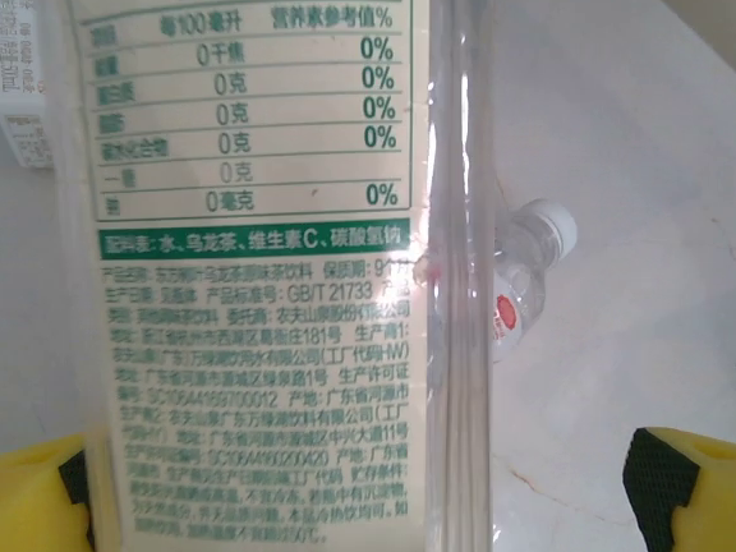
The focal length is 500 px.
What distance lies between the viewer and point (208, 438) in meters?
0.061

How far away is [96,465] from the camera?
0.069m

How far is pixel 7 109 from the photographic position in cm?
17.5

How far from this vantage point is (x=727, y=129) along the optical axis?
40.0 centimetres

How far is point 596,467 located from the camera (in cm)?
24.5

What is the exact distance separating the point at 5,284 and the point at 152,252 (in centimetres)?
17.7

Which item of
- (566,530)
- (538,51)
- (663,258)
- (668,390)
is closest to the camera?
(566,530)

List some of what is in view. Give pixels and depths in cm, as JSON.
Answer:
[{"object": "green-and-white label", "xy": [251, 268], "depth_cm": 5.8}]

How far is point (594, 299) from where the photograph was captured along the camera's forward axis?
0.938 ft

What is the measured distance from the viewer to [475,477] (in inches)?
8.67

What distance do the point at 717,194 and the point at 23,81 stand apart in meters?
0.421

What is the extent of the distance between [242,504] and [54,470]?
0.118ft

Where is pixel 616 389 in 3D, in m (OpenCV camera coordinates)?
(0.132, 0.060, 0.267)

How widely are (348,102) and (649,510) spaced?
83 mm

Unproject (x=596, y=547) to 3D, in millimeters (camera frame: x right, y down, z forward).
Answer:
(104, 124, 229)

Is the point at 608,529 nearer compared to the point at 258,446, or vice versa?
the point at 258,446

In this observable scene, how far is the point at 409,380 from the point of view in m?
0.063
